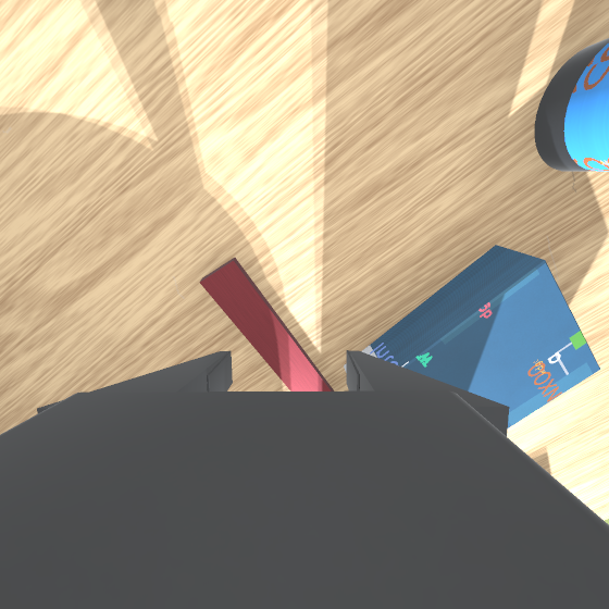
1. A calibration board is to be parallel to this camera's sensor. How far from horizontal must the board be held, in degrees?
25
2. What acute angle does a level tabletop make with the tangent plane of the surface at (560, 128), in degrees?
89
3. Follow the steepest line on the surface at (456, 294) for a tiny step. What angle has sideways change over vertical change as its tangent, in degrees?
0
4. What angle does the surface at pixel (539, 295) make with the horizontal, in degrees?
0
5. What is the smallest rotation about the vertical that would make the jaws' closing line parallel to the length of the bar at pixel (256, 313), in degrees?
60
